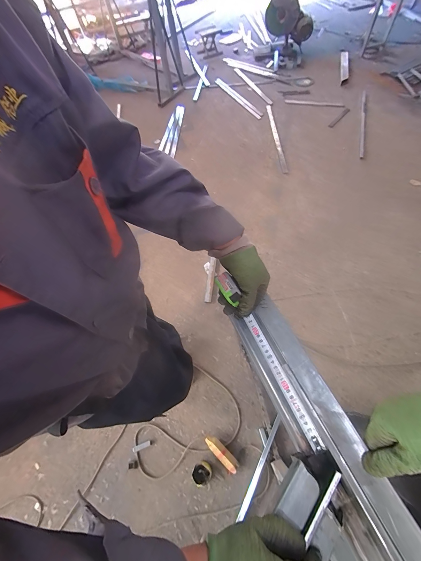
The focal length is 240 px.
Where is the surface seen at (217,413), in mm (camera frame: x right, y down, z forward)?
(34, 661, 1195)

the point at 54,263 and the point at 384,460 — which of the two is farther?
the point at 384,460

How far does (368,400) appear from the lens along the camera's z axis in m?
1.163

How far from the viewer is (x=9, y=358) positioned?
7.59 inches

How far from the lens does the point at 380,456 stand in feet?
1.079

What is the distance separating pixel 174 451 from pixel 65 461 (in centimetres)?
52.6

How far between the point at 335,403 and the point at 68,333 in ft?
1.302

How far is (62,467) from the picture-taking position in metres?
1.133

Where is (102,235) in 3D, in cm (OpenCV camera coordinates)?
(-12.1, -5.1, 27.1)

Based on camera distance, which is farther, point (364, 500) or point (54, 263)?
point (364, 500)

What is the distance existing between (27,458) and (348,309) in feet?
6.156

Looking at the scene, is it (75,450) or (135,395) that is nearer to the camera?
(135,395)

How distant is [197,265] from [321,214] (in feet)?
3.439

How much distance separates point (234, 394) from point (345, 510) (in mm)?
913

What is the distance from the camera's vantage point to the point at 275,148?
7.658ft

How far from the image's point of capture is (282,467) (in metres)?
1.022

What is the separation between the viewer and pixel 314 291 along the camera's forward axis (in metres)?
1.528

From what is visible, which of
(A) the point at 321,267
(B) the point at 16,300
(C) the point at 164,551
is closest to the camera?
(B) the point at 16,300

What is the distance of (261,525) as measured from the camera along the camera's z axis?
30.4cm

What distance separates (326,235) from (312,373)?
155.8 centimetres

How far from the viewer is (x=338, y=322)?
4.610 feet

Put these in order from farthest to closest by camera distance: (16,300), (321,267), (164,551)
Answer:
(321,267)
(164,551)
(16,300)

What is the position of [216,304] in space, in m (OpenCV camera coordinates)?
(0.035, 0.148, 1.477)
